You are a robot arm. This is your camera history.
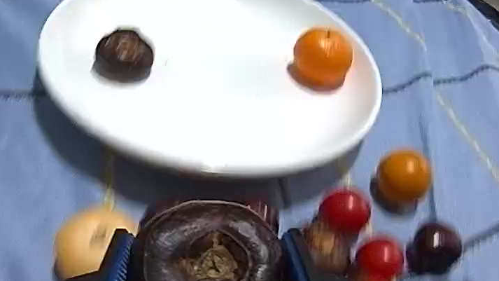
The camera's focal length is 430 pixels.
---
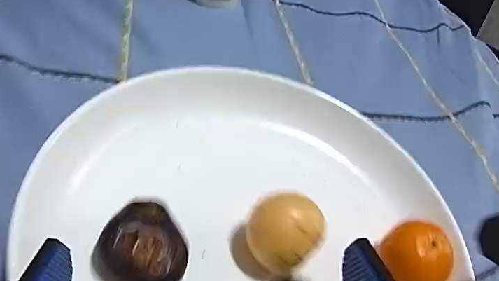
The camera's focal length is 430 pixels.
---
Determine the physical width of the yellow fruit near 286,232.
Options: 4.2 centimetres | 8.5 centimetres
4.2 centimetres
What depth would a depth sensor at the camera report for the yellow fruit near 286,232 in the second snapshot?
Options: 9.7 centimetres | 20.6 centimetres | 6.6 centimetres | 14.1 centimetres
20.6 centimetres
